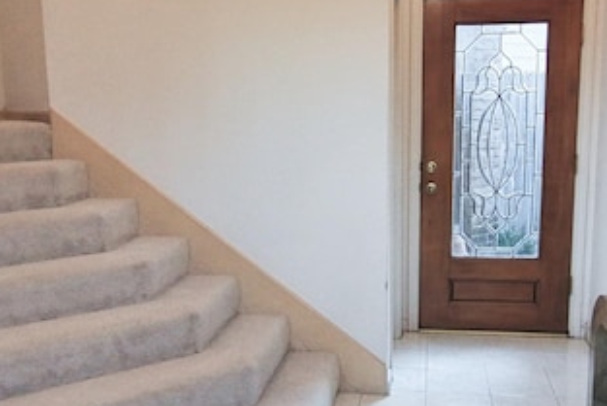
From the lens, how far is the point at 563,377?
345 cm

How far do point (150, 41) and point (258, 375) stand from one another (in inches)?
65.1

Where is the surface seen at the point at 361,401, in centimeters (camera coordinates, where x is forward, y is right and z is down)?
(325, 28, 94)

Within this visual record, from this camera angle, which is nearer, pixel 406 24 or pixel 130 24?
pixel 130 24

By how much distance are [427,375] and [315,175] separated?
3.97 feet

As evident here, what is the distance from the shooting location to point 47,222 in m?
2.92

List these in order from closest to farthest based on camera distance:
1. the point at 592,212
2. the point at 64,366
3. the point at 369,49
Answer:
the point at 64,366, the point at 369,49, the point at 592,212

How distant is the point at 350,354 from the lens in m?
3.34

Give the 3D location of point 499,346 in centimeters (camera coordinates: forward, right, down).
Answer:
(393, 114, 83)

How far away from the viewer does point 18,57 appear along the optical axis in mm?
3716

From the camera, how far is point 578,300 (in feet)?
13.1

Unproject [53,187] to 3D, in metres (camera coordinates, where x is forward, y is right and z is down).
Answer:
(3.17, -1.13, -0.07)

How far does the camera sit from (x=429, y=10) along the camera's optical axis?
12.8 ft

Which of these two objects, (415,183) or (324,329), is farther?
(415,183)

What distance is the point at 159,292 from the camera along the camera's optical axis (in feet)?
9.77

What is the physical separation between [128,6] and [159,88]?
1.33 feet

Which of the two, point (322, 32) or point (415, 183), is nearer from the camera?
point (322, 32)

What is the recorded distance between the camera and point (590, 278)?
3.90 m

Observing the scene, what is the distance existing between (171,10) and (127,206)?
0.95 metres

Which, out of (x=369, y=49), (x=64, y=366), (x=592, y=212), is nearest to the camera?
(x=64, y=366)

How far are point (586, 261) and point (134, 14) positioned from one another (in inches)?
111

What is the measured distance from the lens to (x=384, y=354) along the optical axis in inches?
131

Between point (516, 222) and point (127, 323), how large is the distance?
238cm
